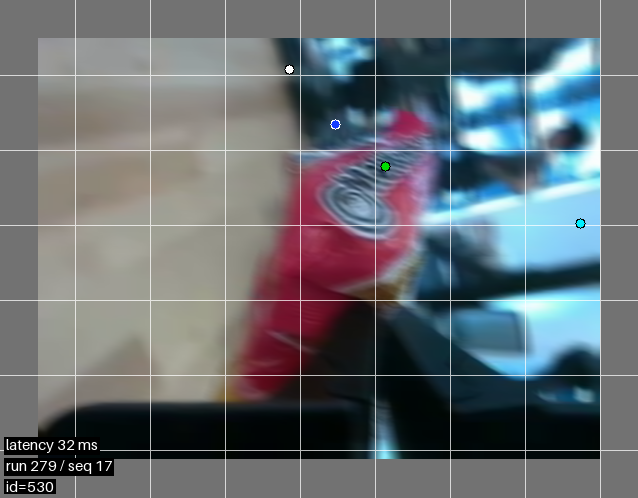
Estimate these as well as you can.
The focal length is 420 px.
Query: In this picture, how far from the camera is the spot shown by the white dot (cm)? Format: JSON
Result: {"result_cm": 65.8}
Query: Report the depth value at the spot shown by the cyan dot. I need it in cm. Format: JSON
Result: {"result_cm": 355.6}
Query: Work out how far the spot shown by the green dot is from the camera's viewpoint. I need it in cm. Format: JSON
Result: {"result_cm": 11.7}
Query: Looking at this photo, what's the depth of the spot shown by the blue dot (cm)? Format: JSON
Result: {"result_cm": 65.7}
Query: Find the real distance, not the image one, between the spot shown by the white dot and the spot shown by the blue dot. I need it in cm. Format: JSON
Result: {"result_cm": 11.3}
